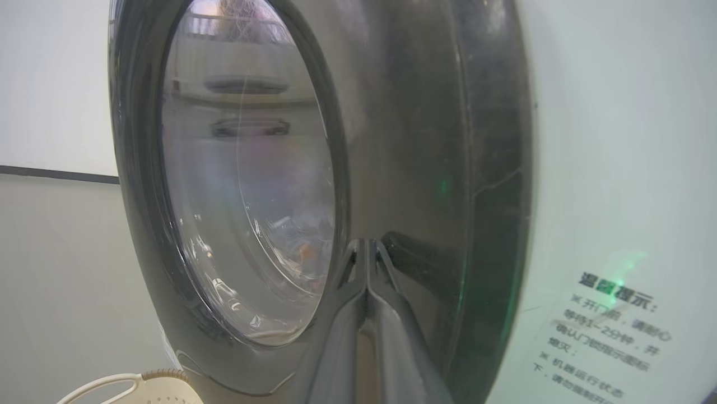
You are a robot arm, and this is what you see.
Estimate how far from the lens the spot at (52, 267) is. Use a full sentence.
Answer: The estimated depth of the spot at (52, 267) from the camera is 66.2 cm.
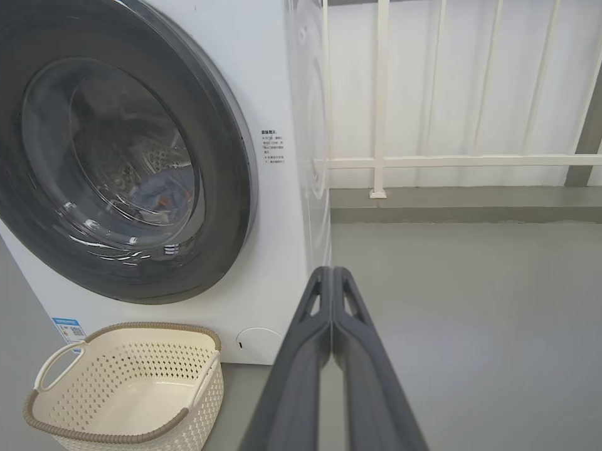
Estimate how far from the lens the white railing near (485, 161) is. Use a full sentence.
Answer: The estimated depth of the white railing near (485, 161) from the camera is 106.2 cm.
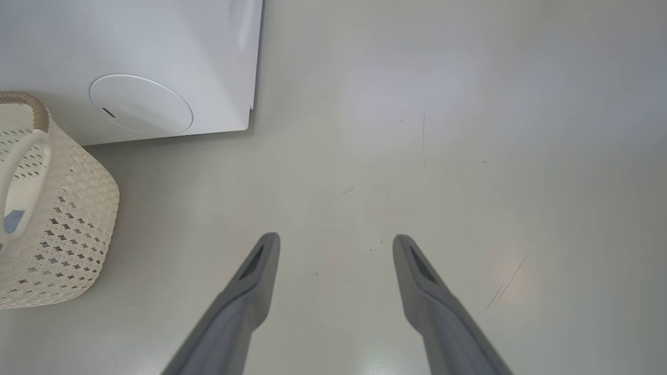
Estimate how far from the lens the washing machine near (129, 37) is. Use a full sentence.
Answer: The estimated depth of the washing machine near (129, 37) from the camera is 22.8 cm.
